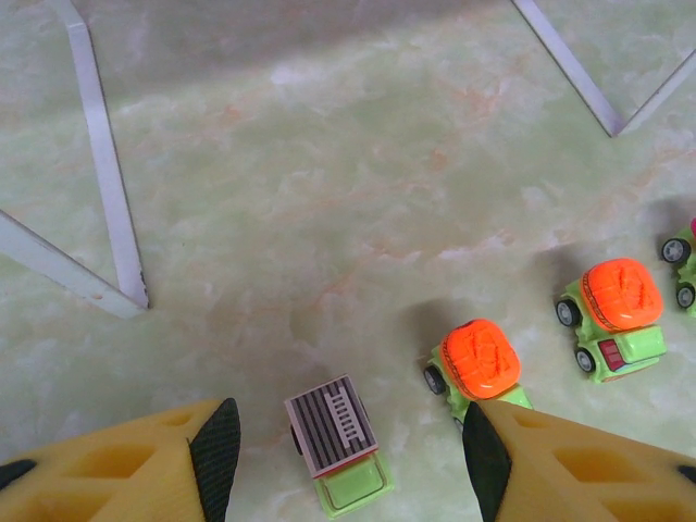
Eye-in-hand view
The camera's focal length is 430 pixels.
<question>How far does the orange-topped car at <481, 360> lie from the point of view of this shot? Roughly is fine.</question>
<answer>164 mm</answer>
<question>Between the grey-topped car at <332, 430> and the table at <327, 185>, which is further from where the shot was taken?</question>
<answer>the table</answer>
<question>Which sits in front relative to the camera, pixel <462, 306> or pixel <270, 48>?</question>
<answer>pixel <462, 306></answer>
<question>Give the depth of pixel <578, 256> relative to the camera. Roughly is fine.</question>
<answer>220 mm</answer>
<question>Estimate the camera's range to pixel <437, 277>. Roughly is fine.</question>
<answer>215 mm</answer>
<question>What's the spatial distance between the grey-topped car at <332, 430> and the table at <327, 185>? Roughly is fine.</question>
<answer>129 mm</answer>
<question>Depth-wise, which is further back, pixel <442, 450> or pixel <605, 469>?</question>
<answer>pixel <442, 450></answer>
